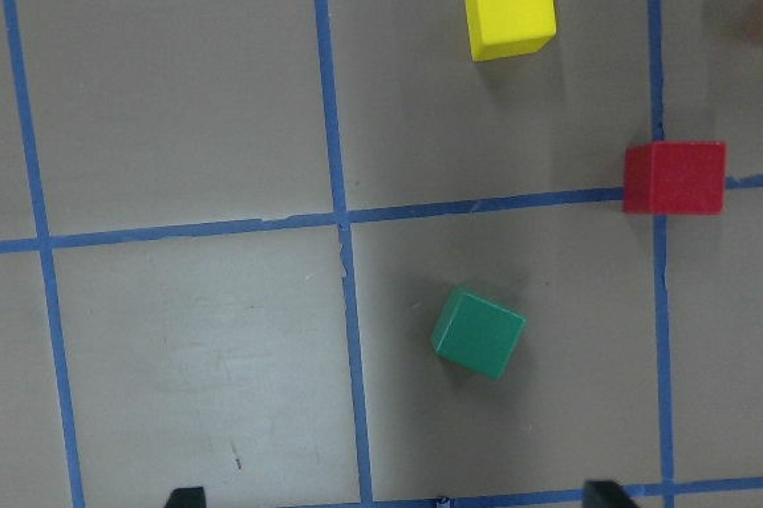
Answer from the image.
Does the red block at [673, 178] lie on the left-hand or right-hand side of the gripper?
Confirmed: right.
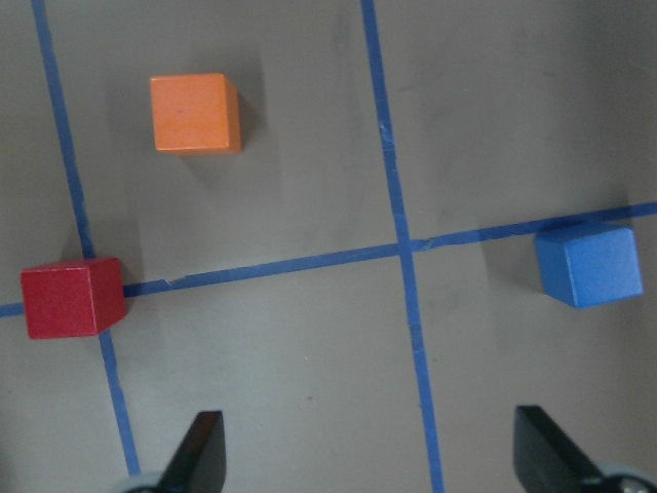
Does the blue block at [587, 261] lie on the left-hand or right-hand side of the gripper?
Confirmed: right.
